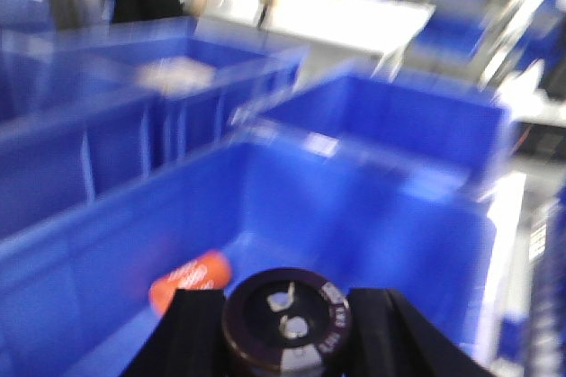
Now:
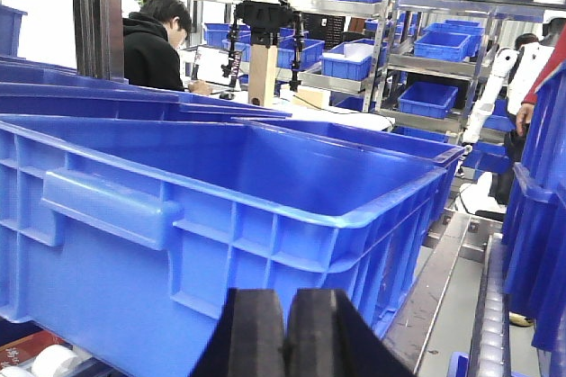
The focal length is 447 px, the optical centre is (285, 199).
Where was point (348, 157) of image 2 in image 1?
[381, 188]
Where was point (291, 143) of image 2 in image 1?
[310, 160]
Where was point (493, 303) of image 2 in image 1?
[542, 353]
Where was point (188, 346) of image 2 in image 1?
out of view
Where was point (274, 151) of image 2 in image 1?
[289, 167]
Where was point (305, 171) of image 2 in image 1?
[326, 195]
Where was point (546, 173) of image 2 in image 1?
out of view
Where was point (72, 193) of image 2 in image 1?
out of view
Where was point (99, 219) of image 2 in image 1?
out of view
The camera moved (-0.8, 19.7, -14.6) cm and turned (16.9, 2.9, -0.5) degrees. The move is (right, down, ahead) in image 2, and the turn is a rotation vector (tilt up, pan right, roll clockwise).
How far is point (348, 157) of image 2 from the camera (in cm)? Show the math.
In image 1: (381, 188)
Lens distortion: small
With the camera's turn undone = (381, 188) rotated by (-16.9, -2.9, 0.5) degrees = (360, 323)
Parallax in y = 323 - 157 = 166 px
Pixels from centre = 323 - 199 = 124 px
Depth = (focal length * move down - pixels from centre * move ahead) / parallax = (447 * 19.7 - 124 * (-14.6)) / 166 = (8805.9 - (-1810.4)) / 166 = 10616.3 / 166 = 64.0 cm
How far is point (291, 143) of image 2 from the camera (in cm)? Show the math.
In image 1: (310, 160)
Lens distortion: small
With the camera's turn undone = (310, 160) rotated by (-16.9, -2.9, 0.5) degrees = (287, 293)
Parallax in y = 293 - 143 = 150 px
Pixels from centre = 293 - 199 = 94 px
Depth = (focal length * move down - pixels from centre * move ahead) / parallax = (447 * 19.7 - 94 * (-14.6)) / 150 = (8805.9 - (-1372.4)) / 150 = 10178.3 / 150 = 67.9 cm
